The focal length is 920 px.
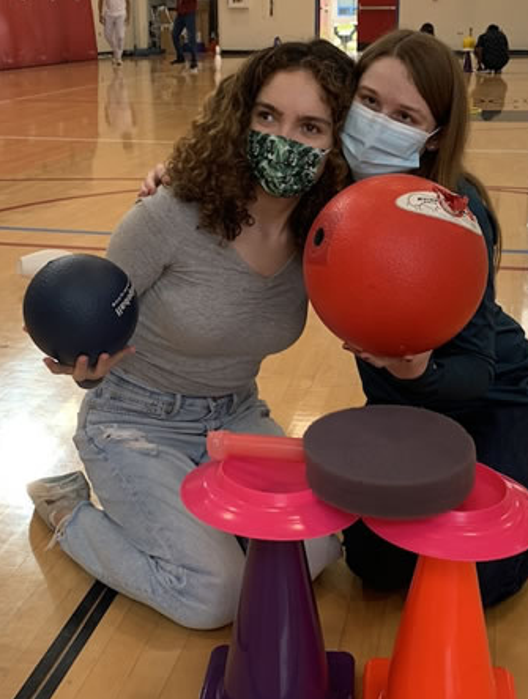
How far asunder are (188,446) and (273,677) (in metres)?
0.69

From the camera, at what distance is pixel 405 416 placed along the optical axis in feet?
5.56

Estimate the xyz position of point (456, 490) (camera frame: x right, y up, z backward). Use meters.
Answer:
(0.31, -0.23, -1.52)

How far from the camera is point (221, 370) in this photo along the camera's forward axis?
7.15 ft

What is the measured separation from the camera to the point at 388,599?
2107mm

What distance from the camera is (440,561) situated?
63.7 inches

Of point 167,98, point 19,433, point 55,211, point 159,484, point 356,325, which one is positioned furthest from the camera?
point 167,98

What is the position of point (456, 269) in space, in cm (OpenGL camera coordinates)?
(35, 14, -165)

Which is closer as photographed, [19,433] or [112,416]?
[112,416]

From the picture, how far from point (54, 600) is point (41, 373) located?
4.17ft

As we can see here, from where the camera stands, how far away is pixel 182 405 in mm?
2230

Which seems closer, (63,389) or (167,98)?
(63,389)

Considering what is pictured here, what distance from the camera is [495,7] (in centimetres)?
1887

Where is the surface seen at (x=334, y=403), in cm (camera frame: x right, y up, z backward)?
(23, -17, -302)

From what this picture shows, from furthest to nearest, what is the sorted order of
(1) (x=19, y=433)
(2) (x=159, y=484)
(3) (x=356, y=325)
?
(1) (x=19, y=433) > (2) (x=159, y=484) > (3) (x=356, y=325)

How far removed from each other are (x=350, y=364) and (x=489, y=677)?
1782 mm

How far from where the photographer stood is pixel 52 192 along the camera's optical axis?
5971 millimetres

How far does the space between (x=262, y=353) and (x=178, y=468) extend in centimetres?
33

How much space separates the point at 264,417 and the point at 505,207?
12.3ft

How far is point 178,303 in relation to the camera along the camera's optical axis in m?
2.05

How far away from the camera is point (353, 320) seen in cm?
168

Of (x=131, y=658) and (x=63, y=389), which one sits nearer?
(x=131, y=658)

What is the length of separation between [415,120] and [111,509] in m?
1.10
